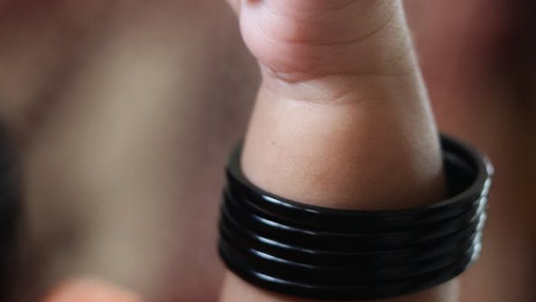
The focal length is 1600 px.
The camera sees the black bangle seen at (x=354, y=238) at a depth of 26.2 cm.
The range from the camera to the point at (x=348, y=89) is 27.3 cm.
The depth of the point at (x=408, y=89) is 28.0 cm.
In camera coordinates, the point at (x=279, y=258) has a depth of 26.7 cm.
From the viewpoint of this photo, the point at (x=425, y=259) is 26.6 cm away.
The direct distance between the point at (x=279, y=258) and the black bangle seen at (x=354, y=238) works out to 1.4 cm.
